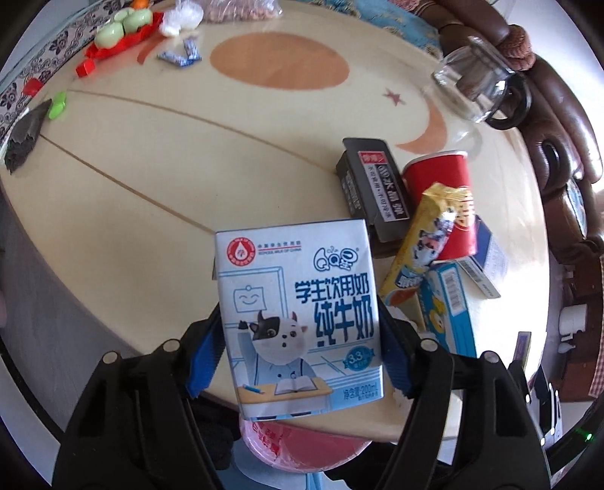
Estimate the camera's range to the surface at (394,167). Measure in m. 0.193m
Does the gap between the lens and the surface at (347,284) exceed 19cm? nope
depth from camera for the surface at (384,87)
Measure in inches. 10.9in
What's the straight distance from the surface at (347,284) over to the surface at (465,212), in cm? 13.1cm
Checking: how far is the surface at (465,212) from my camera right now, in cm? 14.9cm
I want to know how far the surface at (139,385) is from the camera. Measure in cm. 5.7cm
